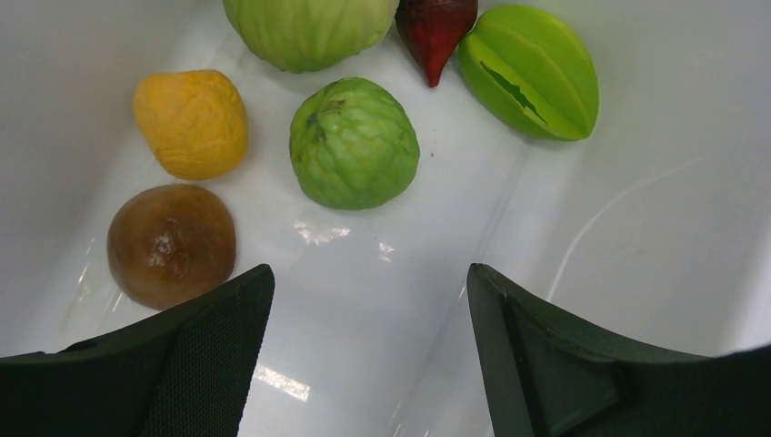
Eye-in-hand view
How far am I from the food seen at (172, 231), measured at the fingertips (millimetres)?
138 millimetres
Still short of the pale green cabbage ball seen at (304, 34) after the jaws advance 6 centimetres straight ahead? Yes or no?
yes
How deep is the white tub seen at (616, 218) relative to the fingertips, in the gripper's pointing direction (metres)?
0.053 metres
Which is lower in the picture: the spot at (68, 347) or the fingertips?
the spot at (68, 347)
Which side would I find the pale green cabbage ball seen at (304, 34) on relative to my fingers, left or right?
left
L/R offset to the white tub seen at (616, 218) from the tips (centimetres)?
12.9 centimetres to the right
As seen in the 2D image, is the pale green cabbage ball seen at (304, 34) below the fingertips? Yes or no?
no
